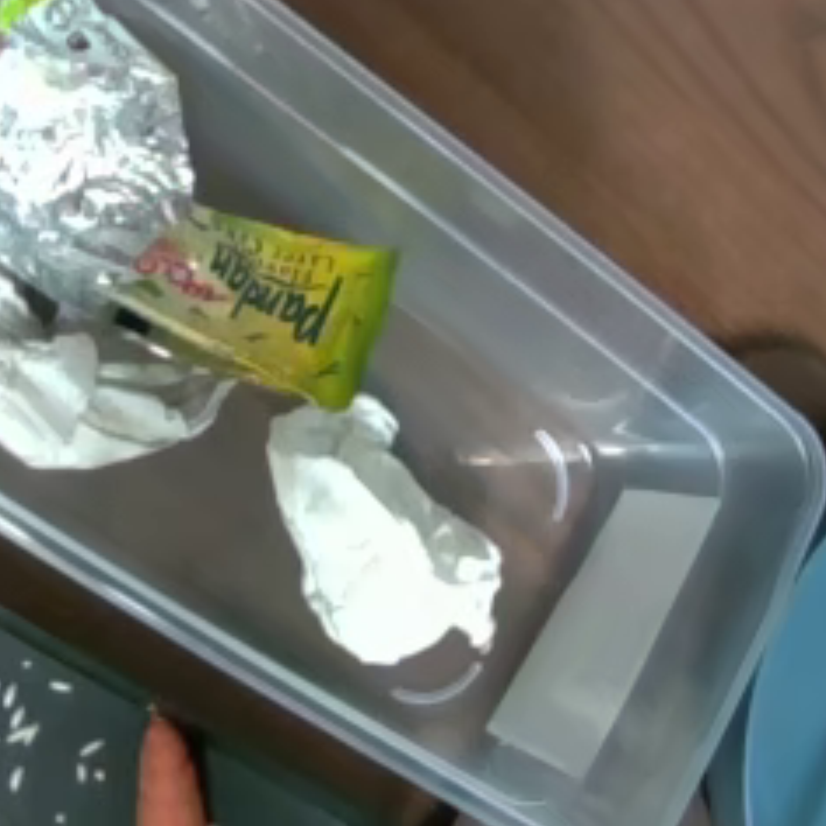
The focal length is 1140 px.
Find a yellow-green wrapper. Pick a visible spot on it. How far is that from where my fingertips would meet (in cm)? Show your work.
Where the fingertips would meet: pixel (342, 748), depth ≈ 9.5 cm
Yellow-green wrapper: pixel (246, 299), depth ≈ 31.9 cm
Forward = object depth − fingertip depth = 31.9 − 9.5 = 22.4 cm
Right of the fingertips ≈ -2.9 cm
Down from the fingertips ≈ -4.7 cm
Straight-line distance = √(forward² + right² + down²) = √(22.4² + (-2.9)² + (-4.7)²) = 23.1 cm
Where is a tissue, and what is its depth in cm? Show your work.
Location: (383, 537)
Edges: (298, 555), (450, 513)
Span in the image = √((450 − 298)² + (555 − 513)²) = 158 px
True span ≈ 4.6 cm
Distance from the camera = focal length × true span / span in the image = 1140 × 4.6 / 158 = 33.2 cm
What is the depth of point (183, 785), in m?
0.322
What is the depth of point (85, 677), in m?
0.331
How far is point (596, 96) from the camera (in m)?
0.412
